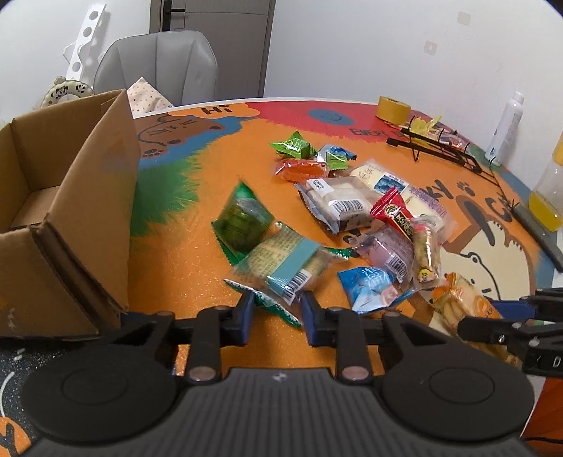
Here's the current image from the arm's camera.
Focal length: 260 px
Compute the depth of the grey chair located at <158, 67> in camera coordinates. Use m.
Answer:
0.768
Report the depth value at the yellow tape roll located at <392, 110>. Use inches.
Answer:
20.1
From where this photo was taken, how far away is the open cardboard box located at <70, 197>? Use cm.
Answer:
8.7
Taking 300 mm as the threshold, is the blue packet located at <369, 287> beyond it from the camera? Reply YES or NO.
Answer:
NO
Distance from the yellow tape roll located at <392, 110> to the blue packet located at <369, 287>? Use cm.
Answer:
51.7
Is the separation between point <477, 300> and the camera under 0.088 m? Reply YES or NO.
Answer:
NO
